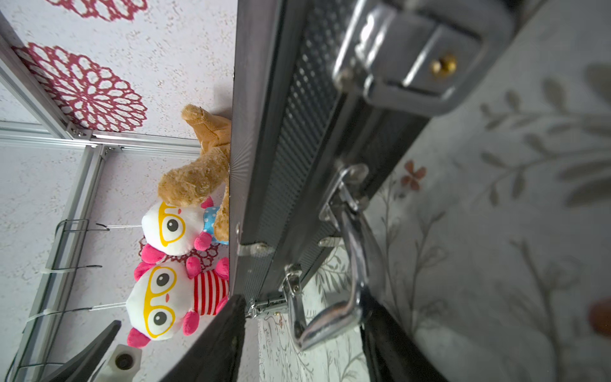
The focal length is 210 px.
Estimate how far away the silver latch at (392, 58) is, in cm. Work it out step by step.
Real size: about 3.9 cm
Opposite edges: (337, 58), (496, 58)
Size in pixels = 496 - 337 = 159 px
Depth = focal length * real size / size in pixels = 210 * 3.9 / 159 = 5.2 cm
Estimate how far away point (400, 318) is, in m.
0.09
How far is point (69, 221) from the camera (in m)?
0.42
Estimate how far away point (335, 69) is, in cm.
5.4
